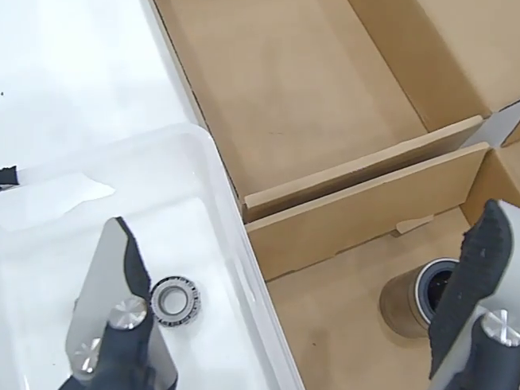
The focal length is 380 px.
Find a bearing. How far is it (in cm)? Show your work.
Position in the image: (177, 298)
Endpoints: (175, 276), (175, 326)
Size in pixels = 326 − 276 = 50 px
Physical size ≈ 3.6 cm
Depth = focal length × physical size ÷ size in pixels = 380 × 3.6 ÷ 50 = 27.4 cm
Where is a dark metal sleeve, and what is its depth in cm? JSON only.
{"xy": [409, 302], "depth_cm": 25.6}
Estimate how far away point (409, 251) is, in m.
0.32
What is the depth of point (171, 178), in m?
0.33
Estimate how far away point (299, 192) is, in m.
0.26
